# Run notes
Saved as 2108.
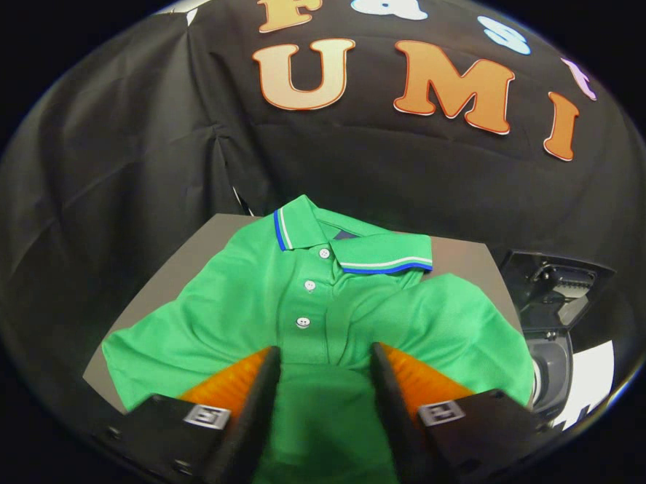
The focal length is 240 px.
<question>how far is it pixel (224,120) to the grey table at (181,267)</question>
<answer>approx. 77.4cm</answer>
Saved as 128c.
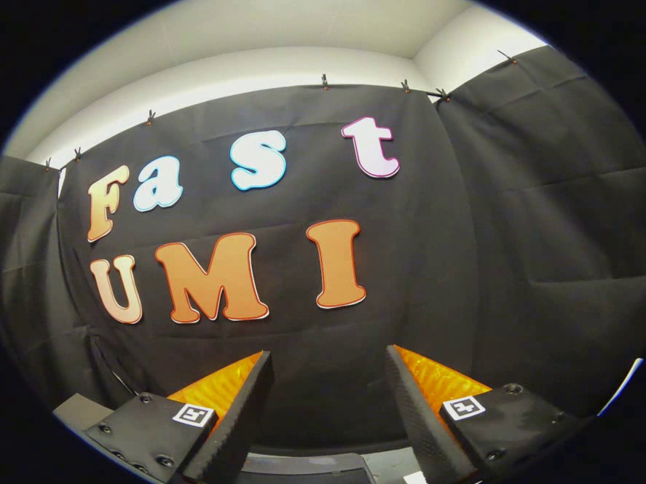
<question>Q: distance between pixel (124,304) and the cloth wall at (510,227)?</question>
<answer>approx. 153.9cm</answer>
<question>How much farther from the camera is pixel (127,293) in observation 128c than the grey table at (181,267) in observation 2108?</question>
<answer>43.0cm</answer>
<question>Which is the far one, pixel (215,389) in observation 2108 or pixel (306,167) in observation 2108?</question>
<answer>pixel (306,167) in observation 2108</answer>
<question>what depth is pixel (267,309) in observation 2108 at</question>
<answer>approx. 18.6cm</answer>
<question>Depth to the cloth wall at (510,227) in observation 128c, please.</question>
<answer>approx. 67.2cm</answer>
